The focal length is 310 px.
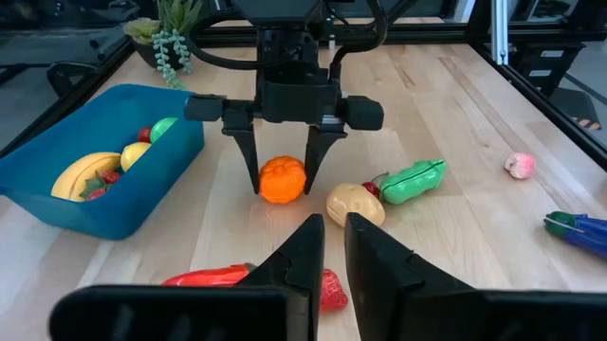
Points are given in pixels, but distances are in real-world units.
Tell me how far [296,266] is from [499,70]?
652mm

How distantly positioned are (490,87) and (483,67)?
0.268ft

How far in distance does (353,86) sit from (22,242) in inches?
18.54

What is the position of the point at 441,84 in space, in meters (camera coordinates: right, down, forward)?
(0.231, -0.152, 0.522)

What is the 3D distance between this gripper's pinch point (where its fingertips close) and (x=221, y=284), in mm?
159

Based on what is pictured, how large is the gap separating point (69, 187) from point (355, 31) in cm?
57.1

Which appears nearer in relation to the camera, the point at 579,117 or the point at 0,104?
the point at 579,117

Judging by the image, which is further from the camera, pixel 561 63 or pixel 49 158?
pixel 561 63

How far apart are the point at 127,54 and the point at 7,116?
207.2cm

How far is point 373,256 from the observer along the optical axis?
7.2 centimetres

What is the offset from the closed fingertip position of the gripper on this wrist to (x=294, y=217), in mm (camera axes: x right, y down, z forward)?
(-22, 26, 206)

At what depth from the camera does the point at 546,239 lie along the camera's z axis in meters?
0.293

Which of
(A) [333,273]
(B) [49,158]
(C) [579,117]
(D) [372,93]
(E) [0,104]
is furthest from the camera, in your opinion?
(E) [0,104]

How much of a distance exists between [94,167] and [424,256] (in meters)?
0.351

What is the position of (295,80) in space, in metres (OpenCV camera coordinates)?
(-0.008, -0.070, 0.230)

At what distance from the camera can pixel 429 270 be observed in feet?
0.213

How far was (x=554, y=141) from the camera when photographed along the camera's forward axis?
1.332 ft

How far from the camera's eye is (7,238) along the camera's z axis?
298mm

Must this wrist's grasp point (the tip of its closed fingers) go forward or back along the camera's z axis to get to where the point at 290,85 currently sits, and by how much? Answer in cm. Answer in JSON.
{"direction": "forward", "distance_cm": 11.2}

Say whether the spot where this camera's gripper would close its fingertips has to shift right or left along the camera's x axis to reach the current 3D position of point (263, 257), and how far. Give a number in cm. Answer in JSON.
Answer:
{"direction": "left", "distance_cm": 5.0}

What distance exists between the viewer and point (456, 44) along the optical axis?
2.140 feet

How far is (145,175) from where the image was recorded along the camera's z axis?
29.6 centimetres

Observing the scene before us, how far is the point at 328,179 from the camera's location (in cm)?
35.5

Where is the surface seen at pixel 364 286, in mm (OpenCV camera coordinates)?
(15, 29, 78)

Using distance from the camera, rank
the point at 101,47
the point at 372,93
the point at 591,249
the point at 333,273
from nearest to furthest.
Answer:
the point at 333,273
the point at 591,249
the point at 372,93
the point at 101,47

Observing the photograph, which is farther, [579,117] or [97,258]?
[579,117]

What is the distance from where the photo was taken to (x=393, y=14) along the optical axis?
61.0 cm
